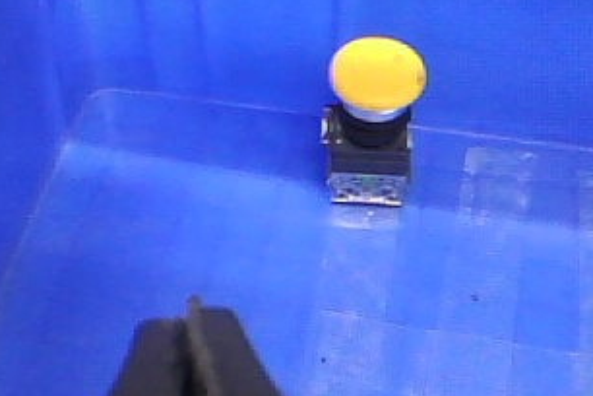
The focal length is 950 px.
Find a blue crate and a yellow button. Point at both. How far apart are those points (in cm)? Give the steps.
Blue crate: at (45, 138), depth ≈ 44.1 cm
Yellow button: at (376, 74), depth ≈ 37.1 cm
Difference in the image plane ≈ 14.2 cm
Depth difference = 44.1 - 37.1 = 7.0 cm
Total distance = √(difference in the image plane² + depth difference²) = √(14.2² + 7.0²) = 15.8 cm
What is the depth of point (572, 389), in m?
0.357
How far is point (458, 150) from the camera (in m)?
0.430
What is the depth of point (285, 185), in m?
0.432
